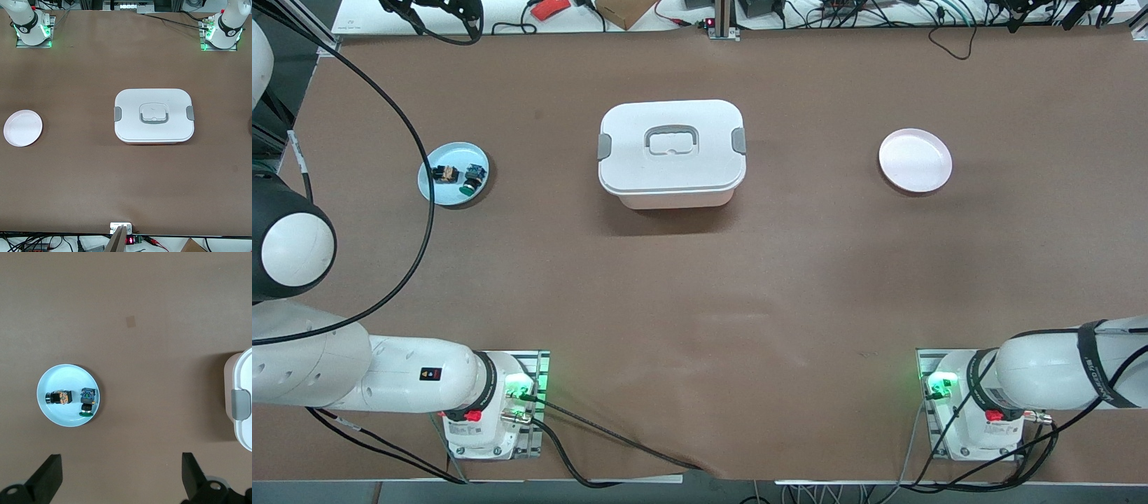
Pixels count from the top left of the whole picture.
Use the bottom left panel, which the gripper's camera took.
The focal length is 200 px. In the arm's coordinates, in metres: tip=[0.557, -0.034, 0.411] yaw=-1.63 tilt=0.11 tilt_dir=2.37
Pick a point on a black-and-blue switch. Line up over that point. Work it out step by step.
Black-and-blue switch: pixel (88, 401)
Going straight down, the gripper lands at: (143, 376)
Offset right in the picture ≈ -0.152 m
Offset up in the picture ≈ -0.062 m
Picture right, in the arm's axes = (cos(yaw), sin(yaw)) = (cos(-1.63), sin(-1.63)) = (-0.059, -0.998)
Picture up, in the arm's axes = (-sin(yaw), cos(yaw)) = (0.998, -0.059)
Move = offset right · picture right + offset up · picture up = -0.152 · (-0.059, -0.998) + (-0.062) · (0.998, -0.059) = (-0.053, 0.155) m
New position = tip + move = (0.557, -0.034) + (-0.053, 0.155) = (0.504, 0.121) m
Distance to move = √((-0.053)² + 0.155²) = 0.164 m
Lined up before moving (within 0.02 m)? 0.164 ≥ 0.02, so no
